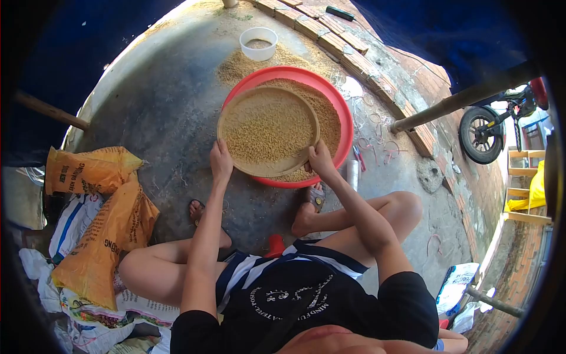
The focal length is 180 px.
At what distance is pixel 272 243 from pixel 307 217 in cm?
16.5

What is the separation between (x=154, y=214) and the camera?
62.0 centimetres

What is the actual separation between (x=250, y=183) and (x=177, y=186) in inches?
12.31

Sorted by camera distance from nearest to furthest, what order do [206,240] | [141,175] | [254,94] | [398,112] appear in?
1. [206,240]
2. [254,94]
3. [141,175]
4. [398,112]

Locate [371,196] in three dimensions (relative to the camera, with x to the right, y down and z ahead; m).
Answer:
(0.399, 0.087, 0.726)

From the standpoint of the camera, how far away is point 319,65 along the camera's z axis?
785 millimetres

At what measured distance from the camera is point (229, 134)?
1.512 feet

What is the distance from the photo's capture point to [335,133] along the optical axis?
66.2 centimetres

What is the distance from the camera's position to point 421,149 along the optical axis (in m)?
0.727

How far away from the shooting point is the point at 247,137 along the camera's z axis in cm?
45.6

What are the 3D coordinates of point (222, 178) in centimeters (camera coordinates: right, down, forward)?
(-13.5, 0.5, 40.4)

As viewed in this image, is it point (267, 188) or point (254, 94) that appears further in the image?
point (267, 188)

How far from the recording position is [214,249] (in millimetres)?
376

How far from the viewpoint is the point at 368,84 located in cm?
75.8

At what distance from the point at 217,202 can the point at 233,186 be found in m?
0.285

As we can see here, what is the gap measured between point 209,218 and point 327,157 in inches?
12.04

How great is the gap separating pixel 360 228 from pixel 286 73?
2.013ft

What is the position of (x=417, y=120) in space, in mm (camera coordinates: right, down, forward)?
(559, -229, 566)

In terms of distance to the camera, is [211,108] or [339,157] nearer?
[339,157]

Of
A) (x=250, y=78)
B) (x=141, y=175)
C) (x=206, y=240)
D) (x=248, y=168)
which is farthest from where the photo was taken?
(x=141, y=175)

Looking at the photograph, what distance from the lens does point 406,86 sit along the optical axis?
79.3 centimetres

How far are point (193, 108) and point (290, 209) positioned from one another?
1.991 feet

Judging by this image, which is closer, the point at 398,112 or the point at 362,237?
the point at 362,237
